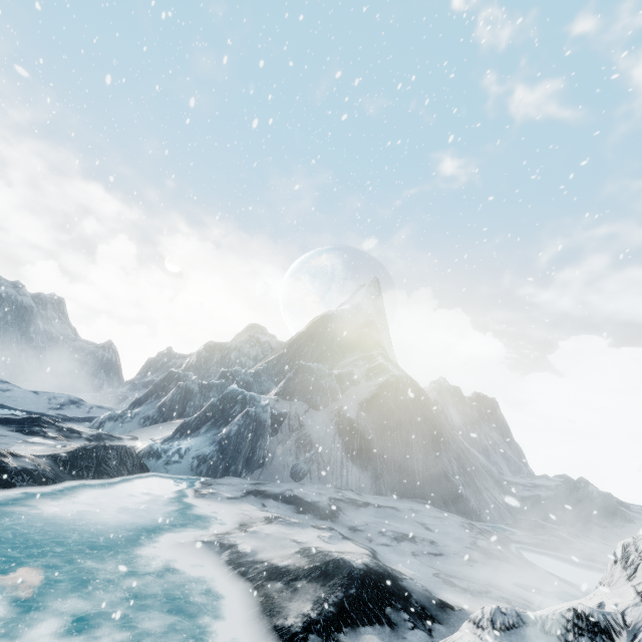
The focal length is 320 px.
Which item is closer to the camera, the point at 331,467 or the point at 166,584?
the point at 166,584

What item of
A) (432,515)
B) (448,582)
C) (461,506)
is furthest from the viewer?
(461,506)

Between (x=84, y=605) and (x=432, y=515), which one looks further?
(x=432, y=515)

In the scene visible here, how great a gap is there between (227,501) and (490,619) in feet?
38.4

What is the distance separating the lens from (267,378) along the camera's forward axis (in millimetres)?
44344

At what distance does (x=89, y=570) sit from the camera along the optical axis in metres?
7.15

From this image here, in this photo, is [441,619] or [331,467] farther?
[331,467]

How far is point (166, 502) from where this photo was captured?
1339cm

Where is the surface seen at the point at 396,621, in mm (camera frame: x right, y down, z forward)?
(1510, 5989, 6398)

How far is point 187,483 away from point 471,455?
24509 mm

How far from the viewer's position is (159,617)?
6.01 m

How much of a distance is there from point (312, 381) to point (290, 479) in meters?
11.3

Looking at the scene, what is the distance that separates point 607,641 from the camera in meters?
4.96

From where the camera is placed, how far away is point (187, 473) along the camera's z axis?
18750 mm

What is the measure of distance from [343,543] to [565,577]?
1096 centimetres

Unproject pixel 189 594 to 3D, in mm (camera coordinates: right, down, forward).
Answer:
(-2844, 5894, 6922)

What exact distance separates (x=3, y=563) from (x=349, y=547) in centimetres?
838

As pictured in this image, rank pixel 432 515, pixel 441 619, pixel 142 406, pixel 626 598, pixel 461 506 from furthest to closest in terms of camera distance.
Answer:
pixel 142 406
pixel 461 506
pixel 432 515
pixel 441 619
pixel 626 598

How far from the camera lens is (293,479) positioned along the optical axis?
21125mm

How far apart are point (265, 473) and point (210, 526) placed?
1060cm

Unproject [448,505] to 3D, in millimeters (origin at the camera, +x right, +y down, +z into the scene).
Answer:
(8822, 12696, 22141)

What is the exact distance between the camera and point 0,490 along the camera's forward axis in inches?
410

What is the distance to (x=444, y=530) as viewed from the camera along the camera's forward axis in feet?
50.9
